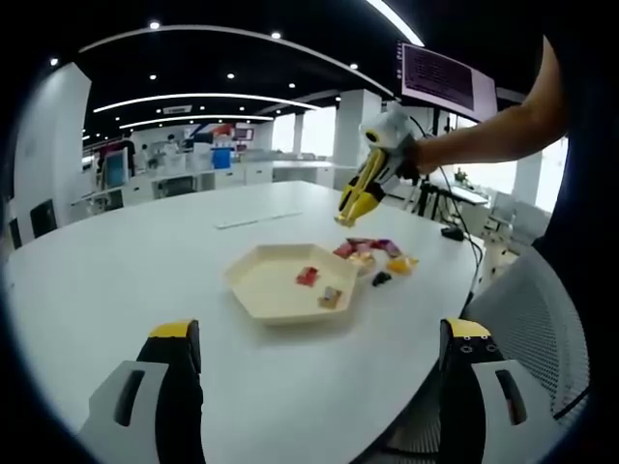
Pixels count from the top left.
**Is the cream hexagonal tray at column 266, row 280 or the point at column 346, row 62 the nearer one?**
I'd say the cream hexagonal tray at column 266, row 280.

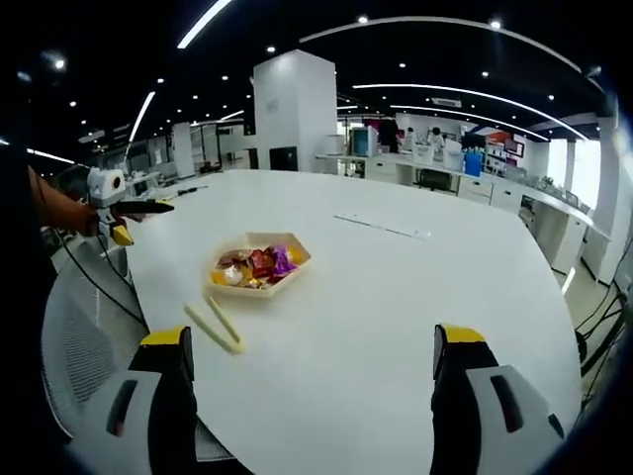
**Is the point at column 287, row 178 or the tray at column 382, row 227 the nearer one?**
I'd say the tray at column 382, row 227.

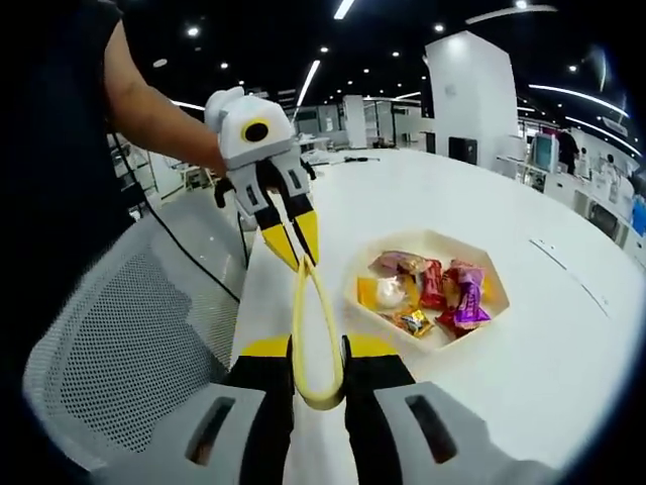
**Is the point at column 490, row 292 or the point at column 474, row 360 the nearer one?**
I'd say the point at column 474, row 360.

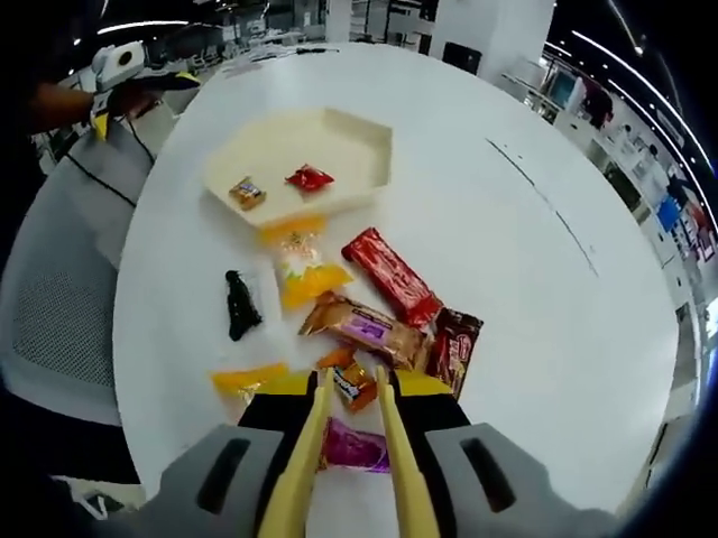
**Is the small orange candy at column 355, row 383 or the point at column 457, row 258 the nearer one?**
I'd say the small orange candy at column 355, row 383.

